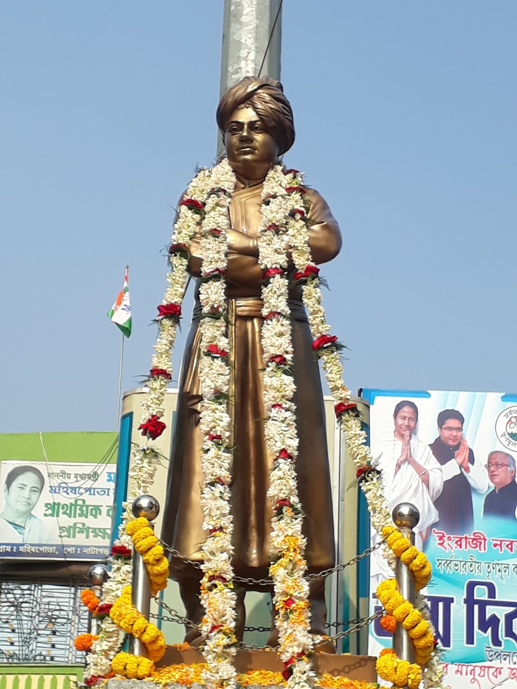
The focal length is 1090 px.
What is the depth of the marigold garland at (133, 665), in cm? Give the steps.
Edge pixels: (112, 661), (153, 671)
True size: about 20.6 cm
Apparent size = sqrt((153 - 112)^2 + (671 - 661)^2) = 42 px
Depth = focal length * true size / apparent size = 1090 * 20.6 / 42 = 534.6 cm
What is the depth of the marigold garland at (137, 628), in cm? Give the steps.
Edge pixels: (117, 598), (159, 659)
True size: about 36.4 cm
Apparent size = sqrt((159 - 117)^2 + (659 - 598)^2) = 74 px
Depth = focal length * true size / apparent size = 1090 * 36.4 / 74 = 536.2 cm
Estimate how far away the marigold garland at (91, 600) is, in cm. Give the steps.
Edge pixels: (82, 590), (97, 608)
True size: about 12.5 cm
Apparent size = sqrt((97 - 82)^2 + (608 - 590)^2) = 23 px
Depth = focal length * true size / apparent size = 1090 * 12.5 / 23 = 592.4 cm
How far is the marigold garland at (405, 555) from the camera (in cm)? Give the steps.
Edge pixels: (386, 525), (426, 585)
True size: about 36.5 cm
Apparent size = sqrt((426 - 386)^2 + (585 - 525)^2) = 72 px
Depth = focal length * true size / apparent size = 1090 * 36.5 / 72 = 552.6 cm
